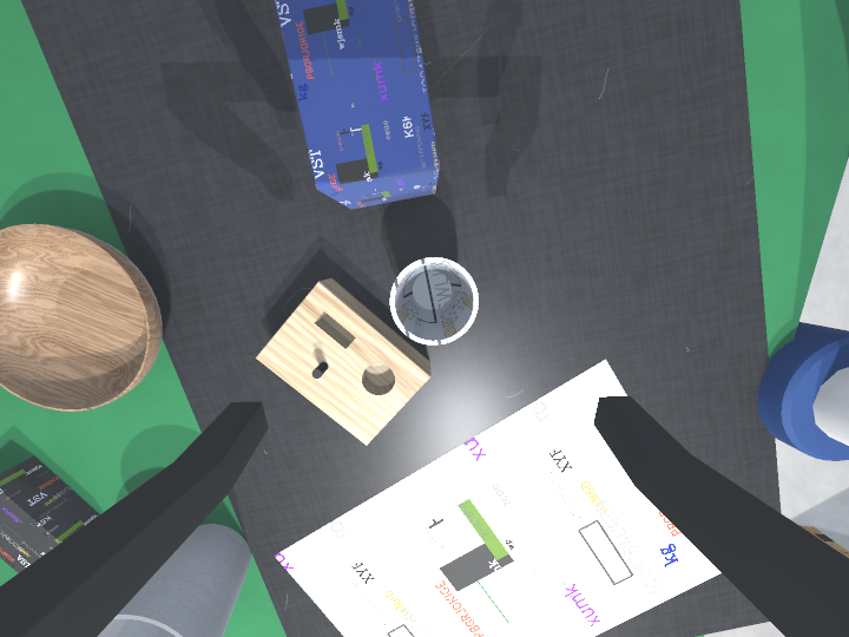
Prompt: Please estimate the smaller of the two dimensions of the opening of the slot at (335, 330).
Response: About 0.010 metres.

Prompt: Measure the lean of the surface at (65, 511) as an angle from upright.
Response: About 0 deg.

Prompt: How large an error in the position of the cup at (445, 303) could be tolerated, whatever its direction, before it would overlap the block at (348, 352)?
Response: About 0.017 metres.

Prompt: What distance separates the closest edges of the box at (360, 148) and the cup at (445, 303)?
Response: About 0.038 metres.

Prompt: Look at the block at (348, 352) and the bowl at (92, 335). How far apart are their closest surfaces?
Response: About 0.063 metres.

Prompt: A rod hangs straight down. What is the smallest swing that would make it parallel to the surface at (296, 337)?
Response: About 90 deg.

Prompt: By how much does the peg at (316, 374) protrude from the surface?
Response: About 0.014 metres.

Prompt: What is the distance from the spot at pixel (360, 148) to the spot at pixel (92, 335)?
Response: About 0.237 metres.

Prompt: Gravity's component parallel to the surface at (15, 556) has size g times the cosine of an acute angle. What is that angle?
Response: About 90 deg.

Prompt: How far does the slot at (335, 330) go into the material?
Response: About 0.017 metres.

